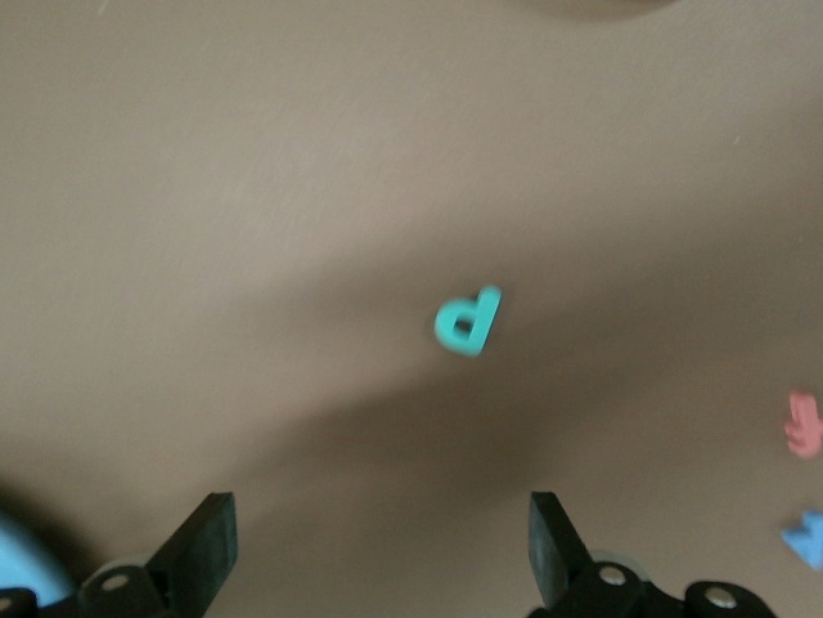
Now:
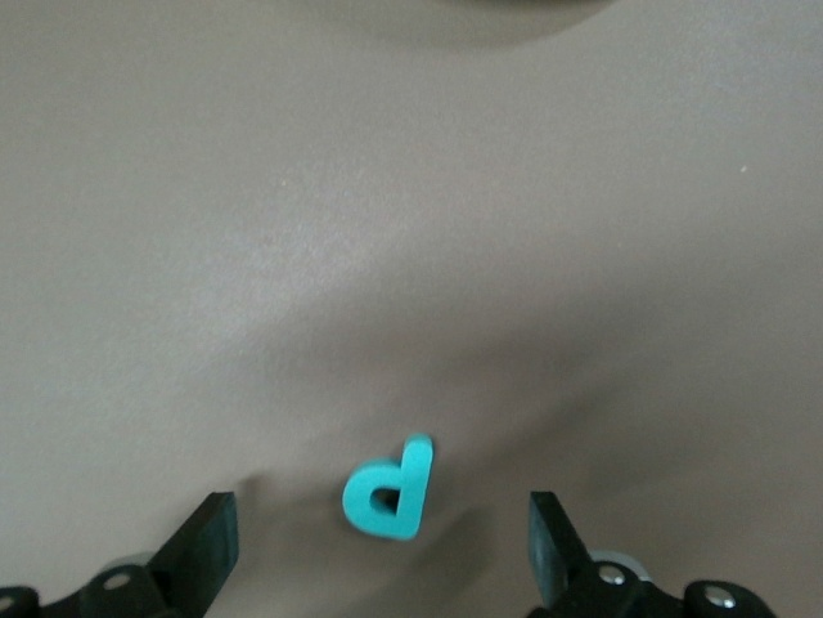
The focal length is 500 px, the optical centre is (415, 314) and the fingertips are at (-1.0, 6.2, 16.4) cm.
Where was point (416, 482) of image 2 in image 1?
[486, 316]
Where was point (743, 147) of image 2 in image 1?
[740, 125]
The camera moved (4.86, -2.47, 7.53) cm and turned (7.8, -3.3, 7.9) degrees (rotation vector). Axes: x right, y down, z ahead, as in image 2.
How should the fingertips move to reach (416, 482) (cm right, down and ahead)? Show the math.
Match in image 1: (486, 316)
Lens distortion: small
Without the rotation = (486, 316) rotated by (-7.8, 3.3, -7.9) degrees = (521, 373)
Parallax in y = 373 - 482 = -109 px
Pixels from centre = 373 - 314 = 59 px
Depth = (focal length * move down - pixels from centre * move ahead) / parallax = (500 * (-2.47) - 59 * 7.53) / (-109) = (-1235 - 444.27) / (-109) = -1679.27 / (-109) = 15.4 cm
Right of the camera = (x - centre x) * depth / focal length = (416 - 415) * 15.4 / 500 = 0.0 cm
Down from the camera = (y - centre y) * depth / focal length = (482 - 314) * 15.4 / 500 = 5.2 cm
Offset = (right, down, depth) - fingertips = (0.0, 5.2, 15.4) - (-1.0, 6.2, 16.4) = (1.0, -1.0, -1.0) cm
Would closing now pinch that exact spot? maybe
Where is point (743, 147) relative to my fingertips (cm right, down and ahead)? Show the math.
Match in image 1: (740, 125)
Lens distortion: small
Without the rotation = (740, 125) rotated by (-7.8, 3.3, -7.9) degrees = (741, 150)
Parallax in y = 150 - 147 = 3 px, too small to triangulate
Depth by eye: about 16.7 cm
Right of the camera: about 11.1 cm
Down from the camera: about -5.7 cm
Offset = (right, down, depth) - fingertips = (11.1, -5.7, 16.7) - (-1.0, 6.2, 16.4) = (12.1, -11.9, 0.3) cm
Would closing now pinch that exact spot? no
